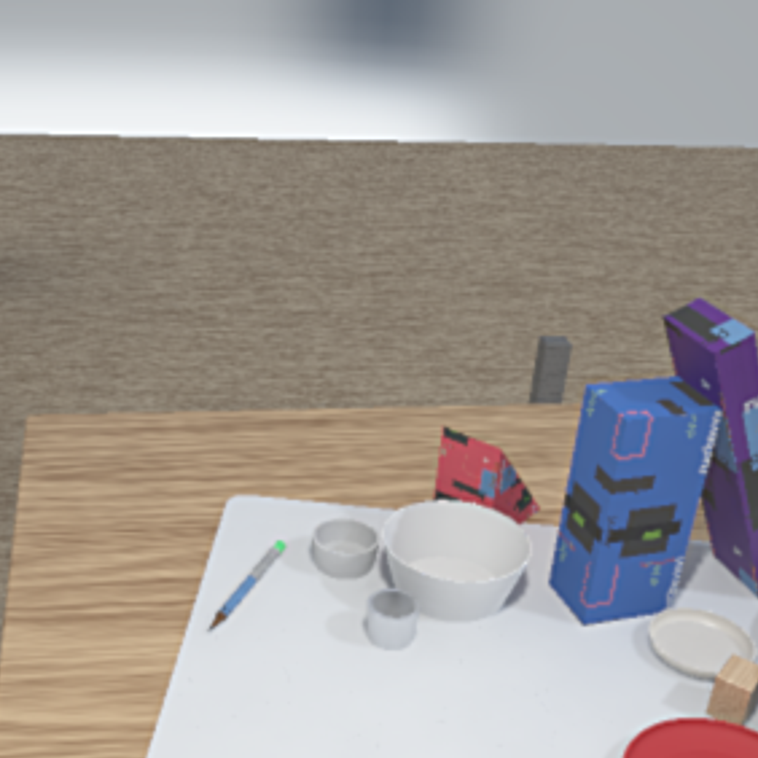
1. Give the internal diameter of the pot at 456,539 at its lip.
4.6in
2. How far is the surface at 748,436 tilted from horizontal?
90°
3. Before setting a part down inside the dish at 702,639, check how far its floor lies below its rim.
0.4in
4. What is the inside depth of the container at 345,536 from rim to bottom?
0.8in
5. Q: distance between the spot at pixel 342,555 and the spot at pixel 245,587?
3.3in
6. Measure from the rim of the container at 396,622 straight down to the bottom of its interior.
1.1in
